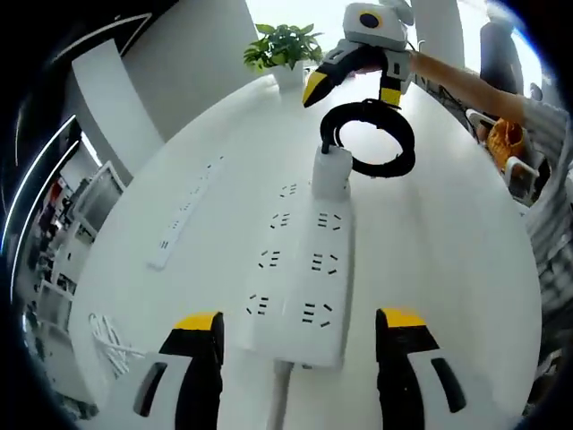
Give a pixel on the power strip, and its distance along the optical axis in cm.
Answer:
(300, 278), 16.0 cm

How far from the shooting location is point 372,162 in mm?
269

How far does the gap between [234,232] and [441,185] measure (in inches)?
12.19

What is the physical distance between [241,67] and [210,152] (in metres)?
2.099

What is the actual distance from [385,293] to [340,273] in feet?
0.169

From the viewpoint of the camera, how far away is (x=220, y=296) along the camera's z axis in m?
0.200

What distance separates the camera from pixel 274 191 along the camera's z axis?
282 millimetres

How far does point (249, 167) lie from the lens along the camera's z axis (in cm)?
34.0

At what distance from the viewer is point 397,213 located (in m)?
0.206

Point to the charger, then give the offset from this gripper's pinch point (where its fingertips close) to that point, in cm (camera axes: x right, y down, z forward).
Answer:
[331,170], offset (3.9, -10.5, 5.6)

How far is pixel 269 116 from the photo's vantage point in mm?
497

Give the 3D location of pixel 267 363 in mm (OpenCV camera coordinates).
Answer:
(-26, 130, 144)

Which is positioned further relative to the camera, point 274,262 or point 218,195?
point 218,195

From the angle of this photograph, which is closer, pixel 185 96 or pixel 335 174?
pixel 335 174

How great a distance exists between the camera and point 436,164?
23.7cm

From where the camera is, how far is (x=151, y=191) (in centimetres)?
43.0

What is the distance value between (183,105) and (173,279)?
2970mm

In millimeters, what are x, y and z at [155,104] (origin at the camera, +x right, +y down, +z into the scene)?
(-2189, -1902, 1889)
